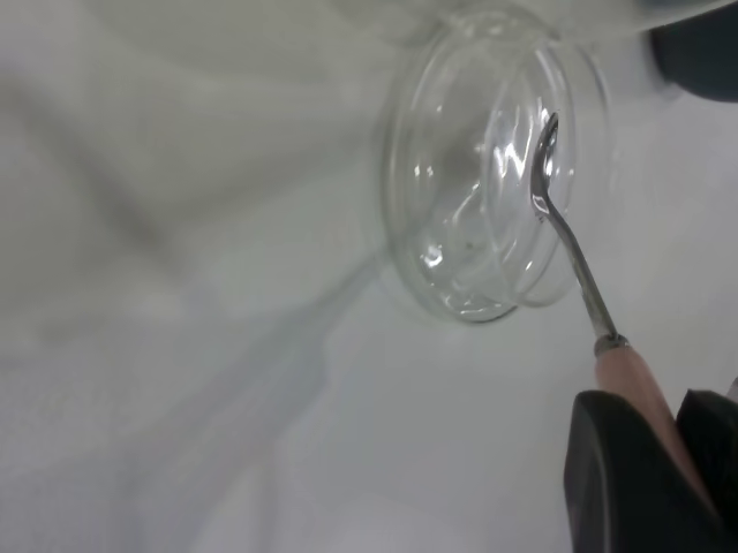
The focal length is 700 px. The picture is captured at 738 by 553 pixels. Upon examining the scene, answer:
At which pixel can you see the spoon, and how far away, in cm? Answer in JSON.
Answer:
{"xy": [567, 235], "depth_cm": 26.3}

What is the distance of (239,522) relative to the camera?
16.3 cm

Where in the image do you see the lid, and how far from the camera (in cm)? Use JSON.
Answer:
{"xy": [457, 195], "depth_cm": 20.7}

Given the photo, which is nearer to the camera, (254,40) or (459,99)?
(254,40)

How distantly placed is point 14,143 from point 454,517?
0.593 feet

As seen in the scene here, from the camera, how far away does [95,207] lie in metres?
0.125

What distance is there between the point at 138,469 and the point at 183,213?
5.1 cm

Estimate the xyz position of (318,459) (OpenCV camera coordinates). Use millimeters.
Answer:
(-15, 45, 180)

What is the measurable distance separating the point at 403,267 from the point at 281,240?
45 mm

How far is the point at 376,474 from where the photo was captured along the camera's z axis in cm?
20.0

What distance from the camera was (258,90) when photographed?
14.8 cm

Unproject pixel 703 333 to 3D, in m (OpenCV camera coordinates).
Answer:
(0.196, 0.029, 0.427)

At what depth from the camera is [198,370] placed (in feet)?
0.483

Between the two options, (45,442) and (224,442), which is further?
(224,442)

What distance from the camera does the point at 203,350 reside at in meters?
0.147

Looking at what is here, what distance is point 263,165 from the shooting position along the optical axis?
0.152m

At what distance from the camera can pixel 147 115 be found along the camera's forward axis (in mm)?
130

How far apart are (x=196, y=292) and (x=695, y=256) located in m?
0.324
